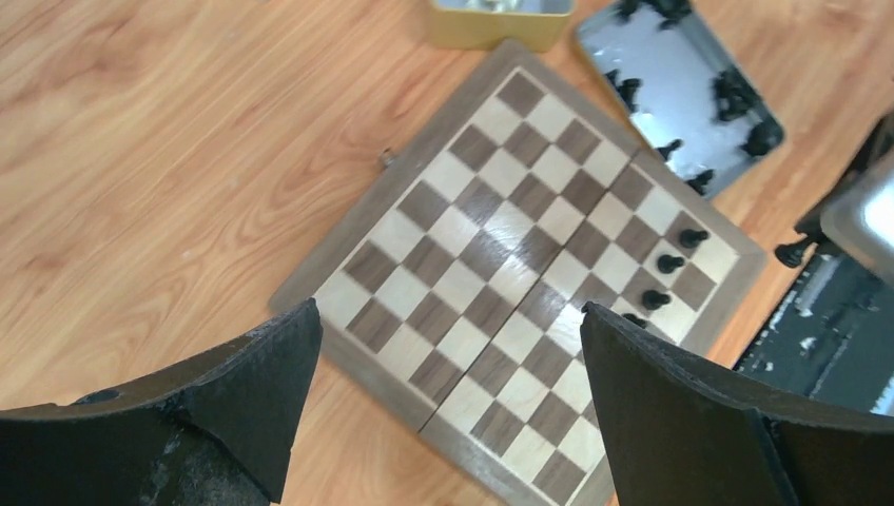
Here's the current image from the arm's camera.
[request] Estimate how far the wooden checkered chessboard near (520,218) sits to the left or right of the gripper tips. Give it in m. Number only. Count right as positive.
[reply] 0.051
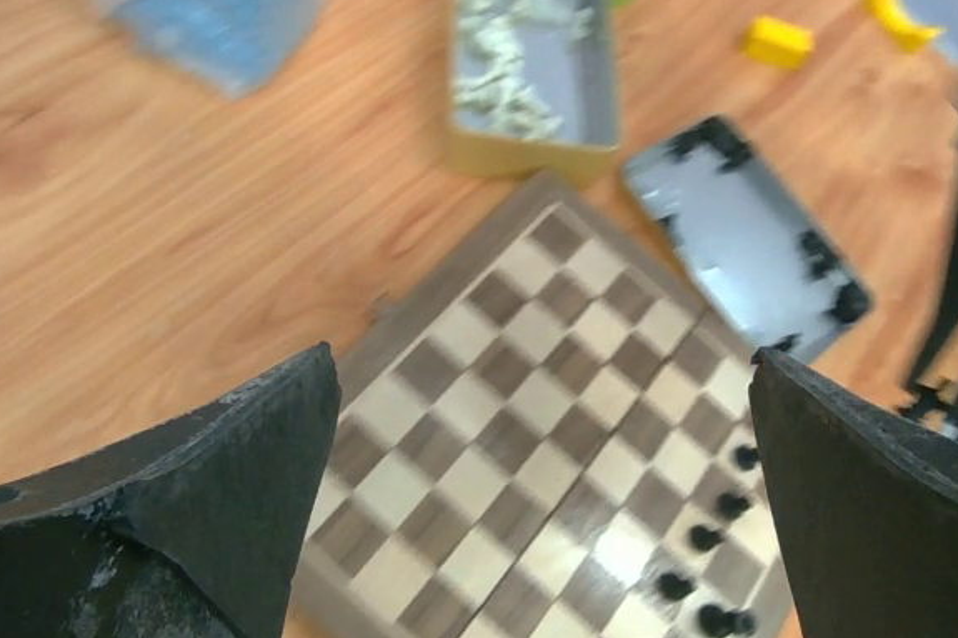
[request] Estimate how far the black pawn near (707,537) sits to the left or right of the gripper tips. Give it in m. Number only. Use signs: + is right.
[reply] 0.090
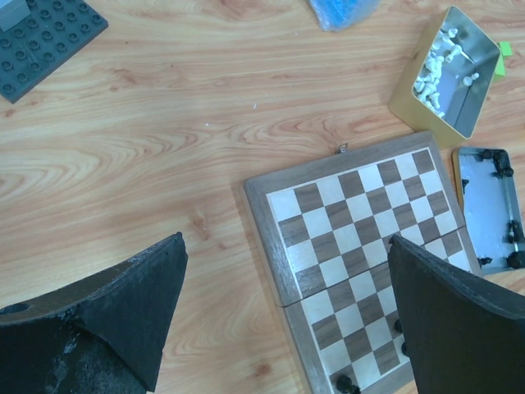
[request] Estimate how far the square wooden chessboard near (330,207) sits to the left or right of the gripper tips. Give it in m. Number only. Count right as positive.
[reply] 0.049
